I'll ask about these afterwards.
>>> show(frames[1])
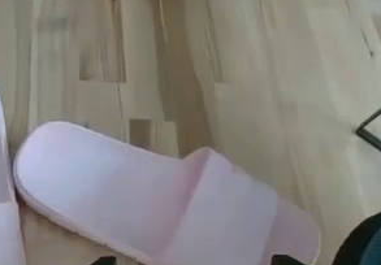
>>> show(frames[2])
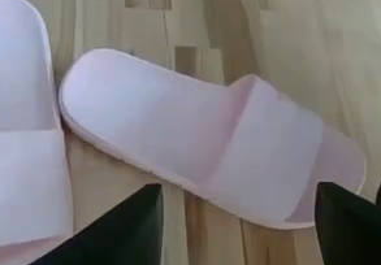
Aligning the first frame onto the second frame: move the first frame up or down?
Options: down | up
up
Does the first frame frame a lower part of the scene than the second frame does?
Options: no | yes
no
